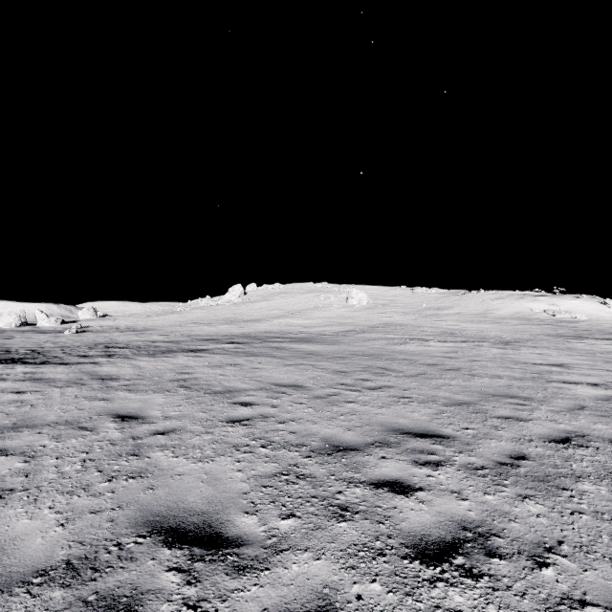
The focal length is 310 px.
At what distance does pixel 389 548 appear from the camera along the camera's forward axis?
2836 millimetres

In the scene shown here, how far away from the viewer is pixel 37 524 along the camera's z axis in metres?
3.07

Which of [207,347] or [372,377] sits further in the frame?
[207,347]

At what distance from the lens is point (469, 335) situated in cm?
2170

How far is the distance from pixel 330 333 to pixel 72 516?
2154cm

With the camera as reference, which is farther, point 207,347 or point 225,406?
point 207,347

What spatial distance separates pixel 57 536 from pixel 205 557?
1483 mm

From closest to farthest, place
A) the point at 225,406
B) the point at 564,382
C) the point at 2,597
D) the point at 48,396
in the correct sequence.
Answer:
the point at 2,597
the point at 225,406
the point at 48,396
the point at 564,382

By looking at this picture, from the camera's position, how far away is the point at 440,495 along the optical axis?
366 cm

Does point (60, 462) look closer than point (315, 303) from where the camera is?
Yes

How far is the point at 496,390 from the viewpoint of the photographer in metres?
8.61

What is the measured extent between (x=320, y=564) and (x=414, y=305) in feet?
135

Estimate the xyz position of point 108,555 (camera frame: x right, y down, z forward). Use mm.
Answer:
(-1747, 2204, 2707)

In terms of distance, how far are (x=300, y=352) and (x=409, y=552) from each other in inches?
488

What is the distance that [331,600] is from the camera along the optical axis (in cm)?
232

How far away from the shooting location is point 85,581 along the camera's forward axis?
2.44 m

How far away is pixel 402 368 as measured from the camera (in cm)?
1135

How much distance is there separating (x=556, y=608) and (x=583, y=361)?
14.7 metres

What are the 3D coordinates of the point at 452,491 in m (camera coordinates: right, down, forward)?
(1.81, 2.28, 3.77)

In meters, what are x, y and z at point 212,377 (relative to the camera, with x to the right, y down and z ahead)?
(-2.97, 2.27, 9.75)

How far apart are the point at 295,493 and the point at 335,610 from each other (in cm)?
146

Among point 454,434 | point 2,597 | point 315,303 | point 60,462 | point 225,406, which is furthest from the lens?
point 315,303

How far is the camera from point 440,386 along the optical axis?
893cm
